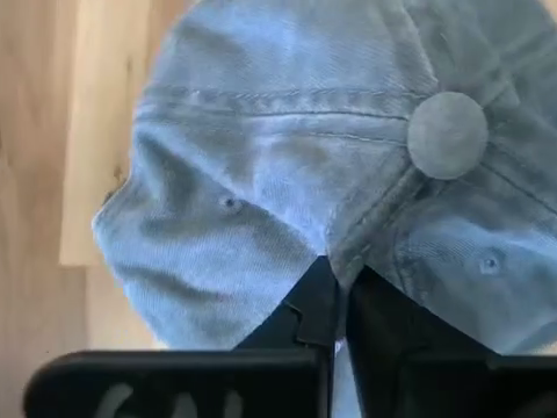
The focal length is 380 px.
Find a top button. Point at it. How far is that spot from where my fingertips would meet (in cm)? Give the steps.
Where the fingertips would meet: pixel (346, 278), depth: about 11.0 cm
Top button: pixel (446, 132), depth: about 10.9 cm
Ahead = object depth - fingertip depth = 10.9 - 11.0 = -0.1 cm
Right of the fingertips: about 2.9 cm
Down from the fingertips: about -4.2 cm
Straight-line distance = sqrt(ahead^2 + right^2 + down^2) = sqrt((-0.1)^2 + 2.9^2 + (-4.2)^2) = 5.1 cm
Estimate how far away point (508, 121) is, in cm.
11.9
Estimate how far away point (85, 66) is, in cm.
15.2
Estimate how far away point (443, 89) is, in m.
0.113
